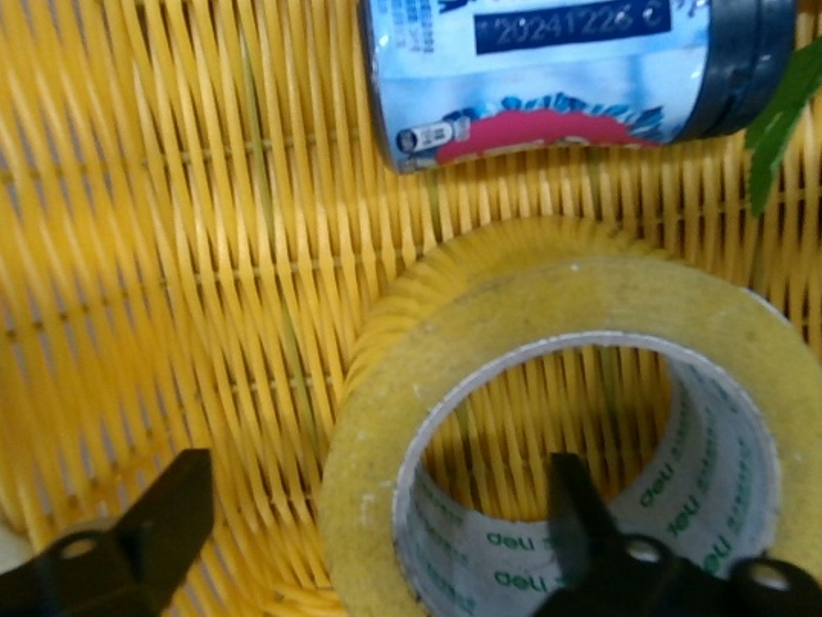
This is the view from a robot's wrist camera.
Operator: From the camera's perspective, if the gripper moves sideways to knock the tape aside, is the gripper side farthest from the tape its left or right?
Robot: left
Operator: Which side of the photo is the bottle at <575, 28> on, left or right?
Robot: right
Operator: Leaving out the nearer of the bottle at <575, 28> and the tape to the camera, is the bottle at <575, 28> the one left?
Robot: no
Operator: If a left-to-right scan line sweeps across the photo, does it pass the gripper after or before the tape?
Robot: before
